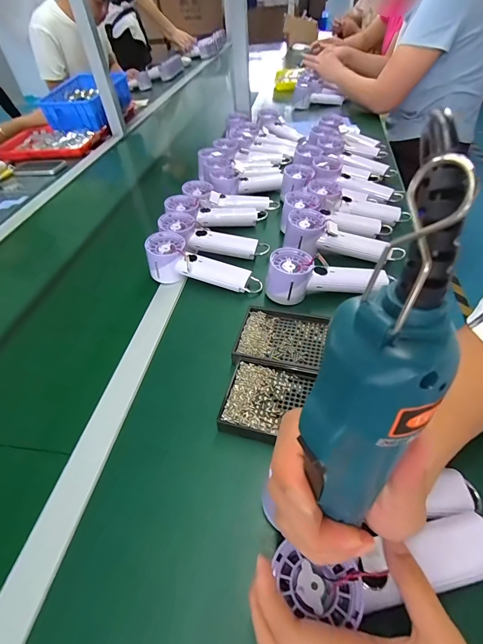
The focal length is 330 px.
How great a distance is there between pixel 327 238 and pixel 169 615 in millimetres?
514

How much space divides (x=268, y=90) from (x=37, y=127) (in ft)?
5.679

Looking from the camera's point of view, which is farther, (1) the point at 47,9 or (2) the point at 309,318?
(1) the point at 47,9

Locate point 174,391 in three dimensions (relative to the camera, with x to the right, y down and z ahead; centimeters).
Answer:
(-10.7, 11.0, 52.1)

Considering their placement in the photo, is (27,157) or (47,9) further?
(47,9)

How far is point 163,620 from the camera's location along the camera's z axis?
0.295 metres

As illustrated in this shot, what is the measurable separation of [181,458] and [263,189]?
1.871ft

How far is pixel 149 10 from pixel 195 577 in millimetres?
2440

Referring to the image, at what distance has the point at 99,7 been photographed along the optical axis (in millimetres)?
1303

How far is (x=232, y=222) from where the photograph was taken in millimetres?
642

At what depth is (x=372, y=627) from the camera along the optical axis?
0.746ft

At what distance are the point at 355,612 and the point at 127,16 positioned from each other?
2.591 metres

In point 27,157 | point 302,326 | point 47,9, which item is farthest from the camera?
point 47,9

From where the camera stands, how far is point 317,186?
630 millimetres

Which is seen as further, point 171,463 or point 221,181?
point 221,181

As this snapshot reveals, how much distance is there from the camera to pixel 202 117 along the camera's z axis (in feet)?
6.519

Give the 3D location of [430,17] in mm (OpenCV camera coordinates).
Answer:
(503, -811, 870)

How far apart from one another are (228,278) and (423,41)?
934 millimetres

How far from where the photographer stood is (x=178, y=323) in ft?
1.783

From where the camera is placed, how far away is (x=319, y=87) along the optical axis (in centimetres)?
114.4

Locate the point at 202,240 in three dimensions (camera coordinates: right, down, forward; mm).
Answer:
(-67, -141, 568)

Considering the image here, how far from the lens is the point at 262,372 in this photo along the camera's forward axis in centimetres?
39.6

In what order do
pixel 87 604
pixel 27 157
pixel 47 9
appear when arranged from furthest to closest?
pixel 47 9
pixel 27 157
pixel 87 604
